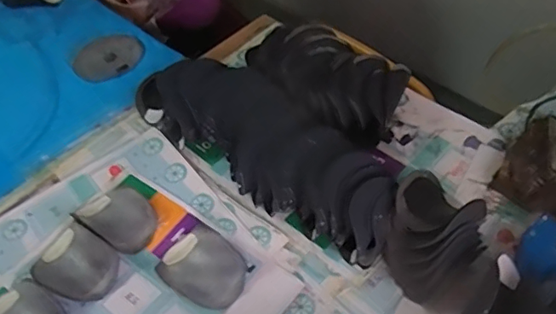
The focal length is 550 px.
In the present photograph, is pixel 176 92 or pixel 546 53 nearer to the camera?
pixel 176 92

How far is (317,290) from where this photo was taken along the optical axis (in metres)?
0.800

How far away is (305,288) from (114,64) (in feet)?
2.252

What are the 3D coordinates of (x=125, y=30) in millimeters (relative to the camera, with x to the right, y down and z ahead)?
(-351, -291, 1269)

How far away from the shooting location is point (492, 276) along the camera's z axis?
0.664 m

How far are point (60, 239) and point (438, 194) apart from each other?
23.57 inches

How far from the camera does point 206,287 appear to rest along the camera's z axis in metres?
0.798

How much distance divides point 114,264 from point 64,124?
42.2 centimetres

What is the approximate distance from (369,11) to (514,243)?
5.127 ft

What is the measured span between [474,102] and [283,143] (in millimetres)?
1409

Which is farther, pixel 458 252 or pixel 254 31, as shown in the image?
pixel 254 31

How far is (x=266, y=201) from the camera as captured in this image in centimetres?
84.9

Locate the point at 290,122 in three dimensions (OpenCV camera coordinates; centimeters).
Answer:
(2.1, -5.5, 87.5)

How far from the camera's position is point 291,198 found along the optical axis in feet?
2.699

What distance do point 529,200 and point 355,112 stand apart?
31.1 centimetres

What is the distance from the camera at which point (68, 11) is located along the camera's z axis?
136.8cm

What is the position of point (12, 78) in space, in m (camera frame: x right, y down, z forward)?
(-0.639, -0.187, 1.330)

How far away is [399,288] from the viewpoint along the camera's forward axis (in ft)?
2.598

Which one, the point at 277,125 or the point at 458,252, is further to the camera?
the point at 277,125

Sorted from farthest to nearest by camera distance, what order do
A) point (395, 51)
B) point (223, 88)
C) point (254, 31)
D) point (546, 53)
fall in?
point (395, 51) > point (546, 53) > point (254, 31) > point (223, 88)

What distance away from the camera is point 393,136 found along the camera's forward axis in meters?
0.997

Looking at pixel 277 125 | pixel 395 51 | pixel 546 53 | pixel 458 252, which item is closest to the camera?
pixel 458 252

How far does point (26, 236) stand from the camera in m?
0.939
